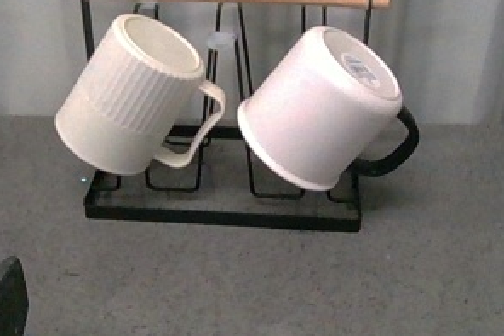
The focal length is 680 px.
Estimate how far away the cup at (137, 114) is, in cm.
50.7
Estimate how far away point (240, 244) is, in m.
0.53
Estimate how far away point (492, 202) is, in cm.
57.9
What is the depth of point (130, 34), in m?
0.48
